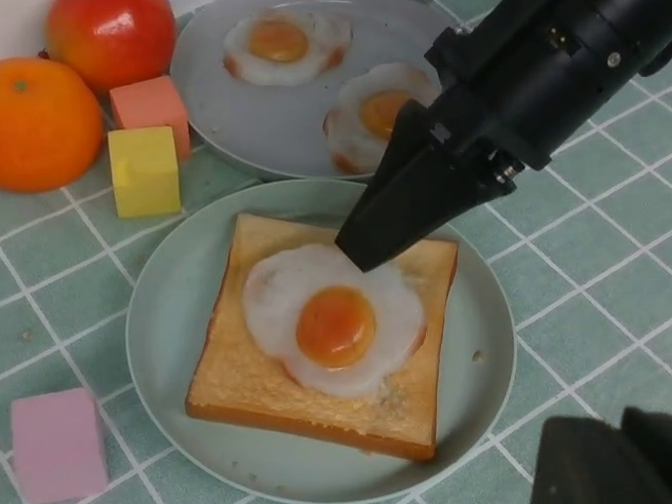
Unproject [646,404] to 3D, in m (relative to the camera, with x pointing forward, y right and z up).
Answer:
(0.459, 0.147, -0.073)

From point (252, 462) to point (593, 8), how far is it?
9.22 inches

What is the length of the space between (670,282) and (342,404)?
21.1 cm

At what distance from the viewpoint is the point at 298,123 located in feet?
1.82

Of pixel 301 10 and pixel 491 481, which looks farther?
pixel 301 10

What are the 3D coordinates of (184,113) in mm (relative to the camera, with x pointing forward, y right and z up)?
(512, -85, 78)

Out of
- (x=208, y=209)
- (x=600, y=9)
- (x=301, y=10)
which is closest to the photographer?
(x=600, y=9)

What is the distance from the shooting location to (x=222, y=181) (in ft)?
1.73

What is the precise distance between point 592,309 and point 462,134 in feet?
0.58

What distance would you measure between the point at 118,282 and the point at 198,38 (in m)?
0.19

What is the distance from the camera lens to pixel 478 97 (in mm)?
356

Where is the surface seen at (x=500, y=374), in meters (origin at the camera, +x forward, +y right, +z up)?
(0.446, 0.077, -0.058)

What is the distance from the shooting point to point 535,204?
21.26 inches

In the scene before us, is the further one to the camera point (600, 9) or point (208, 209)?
point (208, 209)

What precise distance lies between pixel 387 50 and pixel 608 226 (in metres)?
0.18

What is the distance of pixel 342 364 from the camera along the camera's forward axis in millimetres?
399

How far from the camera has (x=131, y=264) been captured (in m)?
0.49

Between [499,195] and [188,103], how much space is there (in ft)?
0.82

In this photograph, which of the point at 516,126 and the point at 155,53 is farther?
the point at 155,53

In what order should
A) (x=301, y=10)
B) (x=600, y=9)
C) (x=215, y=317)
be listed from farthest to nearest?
1. (x=301, y=10)
2. (x=215, y=317)
3. (x=600, y=9)

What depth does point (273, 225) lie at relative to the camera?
45.4 centimetres

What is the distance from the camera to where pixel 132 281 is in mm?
479

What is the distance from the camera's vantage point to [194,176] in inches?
20.78
